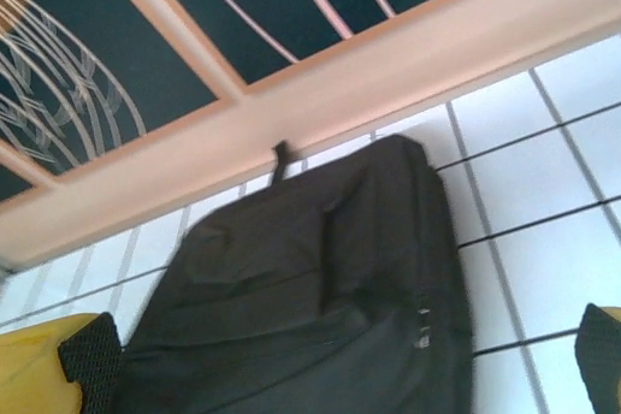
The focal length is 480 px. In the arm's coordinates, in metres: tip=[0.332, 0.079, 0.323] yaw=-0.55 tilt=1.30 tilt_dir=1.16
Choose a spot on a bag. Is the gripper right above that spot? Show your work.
Bag: pixel (306, 321)
Going straight down, the gripper lands: below the picture
Offset right in the picture ≈ -0.143 m
Offset up in the picture ≈ 0.133 m
Picture right, in the arm's axes = (cos(yaw), sin(yaw)) = (cos(-0.55), sin(-0.55)) = (0.853, -0.523)
Picture up, in the arm's axes = (-sin(yaw), cos(yaw)) = (0.523, 0.853)
Move = offset right · picture right + offset up · picture up = -0.143 · (0.853, -0.523) + 0.133 · (0.523, 0.853) = (-0.052, 0.188) m
Target = tip + move = (0.332, 0.079) + (-0.052, 0.188) = (0.280, 0.267) m
Length of the move = √((-0.052)² + 0.188²) = 0.195 m
Lined up (within 0.02 m)? 0.195 ≥ 0.02, so no
